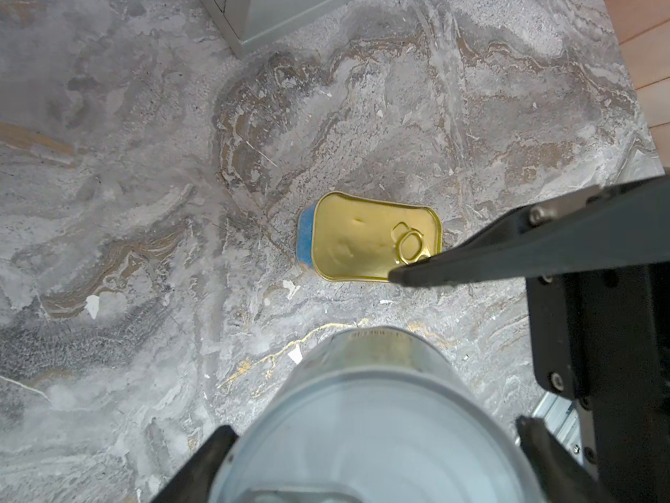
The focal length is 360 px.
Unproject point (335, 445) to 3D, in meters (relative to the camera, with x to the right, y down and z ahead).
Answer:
(0.001, 0.037, 0.076)

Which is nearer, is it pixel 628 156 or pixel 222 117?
pixel 222 117

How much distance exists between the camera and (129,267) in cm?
24.1

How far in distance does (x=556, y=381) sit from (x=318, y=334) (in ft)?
0.588

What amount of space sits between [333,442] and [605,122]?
522 millimetres

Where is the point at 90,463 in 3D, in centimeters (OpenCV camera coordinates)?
(-14.3, 11.7, 23.6)

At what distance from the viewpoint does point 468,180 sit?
33.6 cm

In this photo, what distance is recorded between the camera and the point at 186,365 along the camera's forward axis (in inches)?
9.97

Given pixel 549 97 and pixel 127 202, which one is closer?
pixel 127 202

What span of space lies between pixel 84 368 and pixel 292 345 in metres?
0.123

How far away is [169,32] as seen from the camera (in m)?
0.246

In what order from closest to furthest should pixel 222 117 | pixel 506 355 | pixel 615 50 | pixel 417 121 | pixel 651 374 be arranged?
pixel 651 374, pixel 222 117, pixel 417 121, pixel 506 355, pixel 615 50

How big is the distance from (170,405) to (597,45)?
57.5cm

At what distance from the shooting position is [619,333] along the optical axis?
0.380 feet

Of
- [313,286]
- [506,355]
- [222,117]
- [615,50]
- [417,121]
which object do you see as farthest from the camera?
[615,50]

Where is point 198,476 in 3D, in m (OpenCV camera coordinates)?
(-0.028, 0.043, 0.080)

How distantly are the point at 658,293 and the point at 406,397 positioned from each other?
0.316ft

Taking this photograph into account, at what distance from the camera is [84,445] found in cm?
23.5

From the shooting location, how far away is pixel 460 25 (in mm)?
332

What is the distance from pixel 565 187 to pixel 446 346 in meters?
0.233

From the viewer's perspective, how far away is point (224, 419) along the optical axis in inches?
10.31

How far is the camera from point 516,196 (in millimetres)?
359

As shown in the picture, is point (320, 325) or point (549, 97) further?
point (549, 97)
